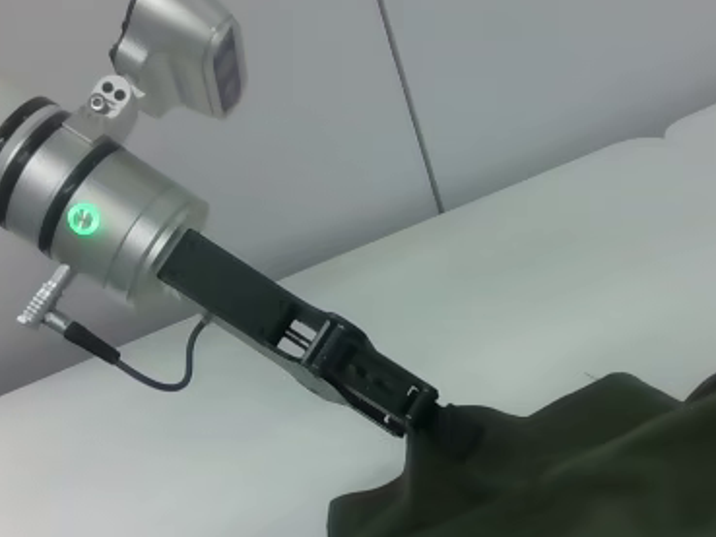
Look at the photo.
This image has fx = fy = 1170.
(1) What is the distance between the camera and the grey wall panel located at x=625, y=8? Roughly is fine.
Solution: Roughly 836 millimetres
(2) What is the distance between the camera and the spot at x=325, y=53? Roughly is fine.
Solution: Roughly 787 millimetres
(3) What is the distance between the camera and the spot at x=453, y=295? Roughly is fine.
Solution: Roughly 702 millimetres
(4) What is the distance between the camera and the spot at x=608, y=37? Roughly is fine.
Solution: Roughly 840 millimetres
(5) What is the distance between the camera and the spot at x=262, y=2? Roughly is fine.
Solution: Roughly 763 millimetres
